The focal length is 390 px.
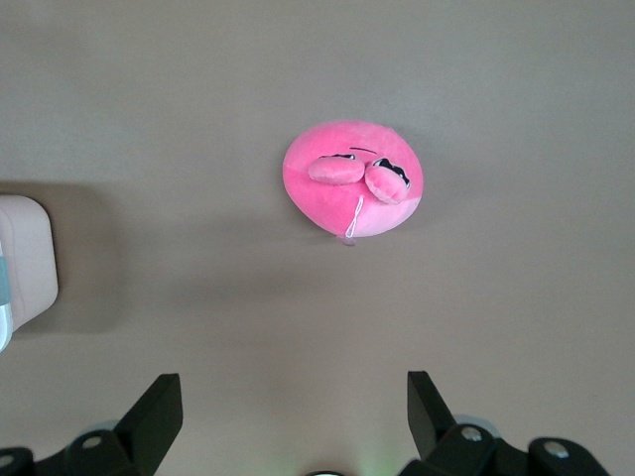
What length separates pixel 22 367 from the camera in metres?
0.686

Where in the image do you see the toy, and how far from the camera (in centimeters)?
[352, 178], 41.7 centimeters

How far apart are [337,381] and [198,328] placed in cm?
25.7

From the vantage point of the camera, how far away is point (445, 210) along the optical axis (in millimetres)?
602

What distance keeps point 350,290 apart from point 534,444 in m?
0.535

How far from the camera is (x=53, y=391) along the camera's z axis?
69.4 centimetres

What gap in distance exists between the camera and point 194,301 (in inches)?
25.53

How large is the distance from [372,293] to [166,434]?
52.0 centimetres

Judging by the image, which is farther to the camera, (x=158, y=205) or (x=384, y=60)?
(x=158, y=205)

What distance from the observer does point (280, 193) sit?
606 mm

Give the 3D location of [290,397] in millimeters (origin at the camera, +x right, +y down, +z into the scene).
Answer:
(-53, 280, 680)

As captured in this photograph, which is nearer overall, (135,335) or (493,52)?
(493,52)

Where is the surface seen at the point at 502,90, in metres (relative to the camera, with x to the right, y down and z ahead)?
(0.270, -0.220, 0.563)

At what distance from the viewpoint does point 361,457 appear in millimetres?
701

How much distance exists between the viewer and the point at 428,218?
0.606 metres

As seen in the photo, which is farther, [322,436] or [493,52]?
[322,436]

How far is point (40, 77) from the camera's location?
58.0 cm

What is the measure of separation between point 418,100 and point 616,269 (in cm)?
42.0
